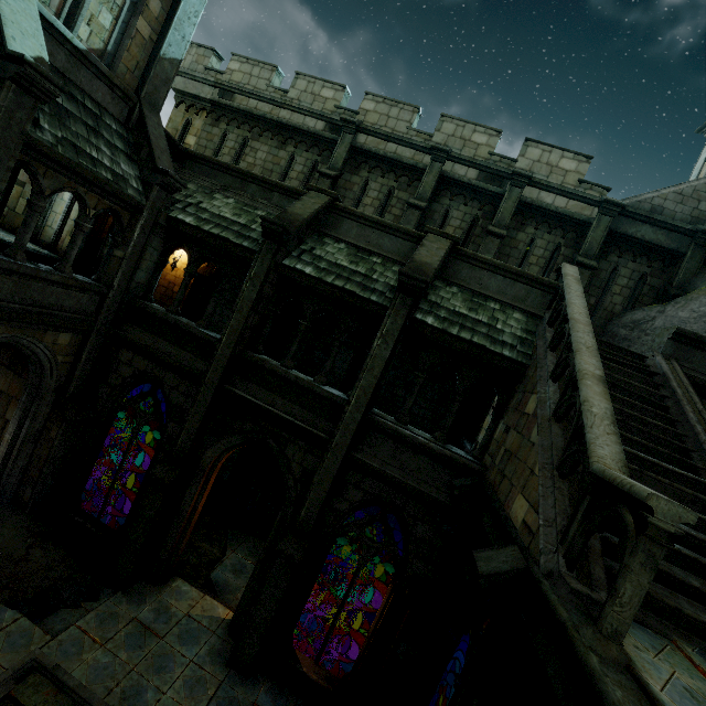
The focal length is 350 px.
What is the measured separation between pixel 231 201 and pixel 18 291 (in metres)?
5.37

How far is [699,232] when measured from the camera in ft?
34.3

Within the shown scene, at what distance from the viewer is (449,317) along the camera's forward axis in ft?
27.0

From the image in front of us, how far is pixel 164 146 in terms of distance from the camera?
926 centimetres

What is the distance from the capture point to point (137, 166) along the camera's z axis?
8.93 metres

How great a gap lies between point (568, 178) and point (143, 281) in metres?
13.5

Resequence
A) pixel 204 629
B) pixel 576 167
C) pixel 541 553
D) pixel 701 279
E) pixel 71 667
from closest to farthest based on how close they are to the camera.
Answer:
1. pixel 541 553
2. pixel 71 667
3. pixel 204 629
4. pixel 701 279
5. pixel 576 167

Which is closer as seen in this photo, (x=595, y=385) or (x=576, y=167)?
(x=595, y=385)

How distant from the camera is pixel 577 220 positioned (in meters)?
11.5

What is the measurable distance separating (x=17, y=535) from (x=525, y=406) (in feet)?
38.6

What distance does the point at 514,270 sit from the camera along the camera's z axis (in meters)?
8.82

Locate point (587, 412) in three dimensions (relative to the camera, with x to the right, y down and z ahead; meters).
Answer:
(2.90, 0.73, 4.36)

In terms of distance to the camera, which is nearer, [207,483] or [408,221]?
[207,483]

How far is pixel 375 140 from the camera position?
1293cm

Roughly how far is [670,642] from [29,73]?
11.2 m

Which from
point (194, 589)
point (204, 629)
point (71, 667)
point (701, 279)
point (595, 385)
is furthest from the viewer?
point (701, 279)

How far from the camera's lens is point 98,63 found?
25.7ft

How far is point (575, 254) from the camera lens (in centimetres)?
1144

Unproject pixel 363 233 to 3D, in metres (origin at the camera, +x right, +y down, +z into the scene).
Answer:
(0.29, -3.31, 9.77)

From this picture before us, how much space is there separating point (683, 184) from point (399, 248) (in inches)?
385

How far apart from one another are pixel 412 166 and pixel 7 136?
1084cm

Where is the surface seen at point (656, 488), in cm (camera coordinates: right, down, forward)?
(446, 198, 518)

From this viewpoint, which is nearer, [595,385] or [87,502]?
[595,385]
